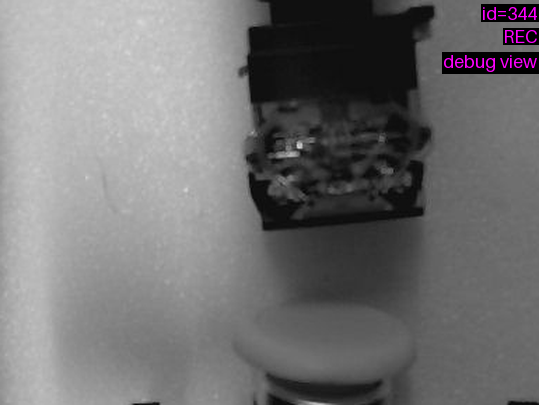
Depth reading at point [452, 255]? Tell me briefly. Roughly 15.7 cm.
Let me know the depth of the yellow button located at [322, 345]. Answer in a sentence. I'd estimate 13.4 cm.
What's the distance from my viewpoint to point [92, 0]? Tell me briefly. 15.3 cm, roughly.
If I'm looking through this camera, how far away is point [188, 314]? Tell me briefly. About 16.0 cm.
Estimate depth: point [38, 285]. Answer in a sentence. I'd estimate 15.9 cm.
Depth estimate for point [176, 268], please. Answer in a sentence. The depth is 15.9 cm.
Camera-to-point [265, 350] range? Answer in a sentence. The camera is 13.6 cm from point [265, 350].
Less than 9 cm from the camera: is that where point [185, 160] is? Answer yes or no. no
